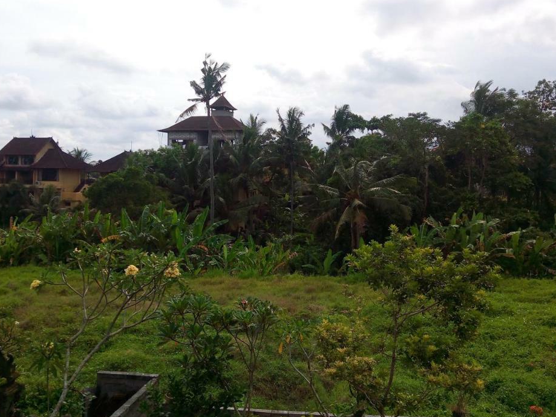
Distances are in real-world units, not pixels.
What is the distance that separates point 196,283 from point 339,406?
6.30m

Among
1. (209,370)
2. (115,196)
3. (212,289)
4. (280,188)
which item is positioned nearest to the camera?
(209,370)

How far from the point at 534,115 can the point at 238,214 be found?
1241cm

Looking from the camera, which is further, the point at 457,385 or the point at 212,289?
the point at 212,289

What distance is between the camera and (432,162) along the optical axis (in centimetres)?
2022

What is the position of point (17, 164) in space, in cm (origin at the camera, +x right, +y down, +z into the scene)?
(-1667, -281, 3601)

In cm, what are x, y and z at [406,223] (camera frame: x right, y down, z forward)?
(422, 48, 1873)

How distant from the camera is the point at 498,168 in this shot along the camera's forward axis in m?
19.5

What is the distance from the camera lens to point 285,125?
914 inches

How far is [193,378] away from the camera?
17.5ft

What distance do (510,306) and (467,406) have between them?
4.25 meters

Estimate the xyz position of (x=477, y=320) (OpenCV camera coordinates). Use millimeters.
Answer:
(1746, 980, 5046)

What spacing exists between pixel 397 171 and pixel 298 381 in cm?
1414

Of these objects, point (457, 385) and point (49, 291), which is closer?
point (457, 385)

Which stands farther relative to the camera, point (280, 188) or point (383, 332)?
point (280, 188)

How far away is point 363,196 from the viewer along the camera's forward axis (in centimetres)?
1779

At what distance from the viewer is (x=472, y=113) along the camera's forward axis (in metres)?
20.2

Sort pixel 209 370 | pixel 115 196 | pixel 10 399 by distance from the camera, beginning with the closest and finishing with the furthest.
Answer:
pixel 10 399
pixel 209 370
pixel 115 196

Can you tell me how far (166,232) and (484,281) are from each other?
380 inches

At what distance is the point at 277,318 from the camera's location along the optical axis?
5322 mm

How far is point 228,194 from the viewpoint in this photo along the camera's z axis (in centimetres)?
2542

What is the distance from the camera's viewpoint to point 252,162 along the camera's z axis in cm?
2502

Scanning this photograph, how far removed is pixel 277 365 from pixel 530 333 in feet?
13.3
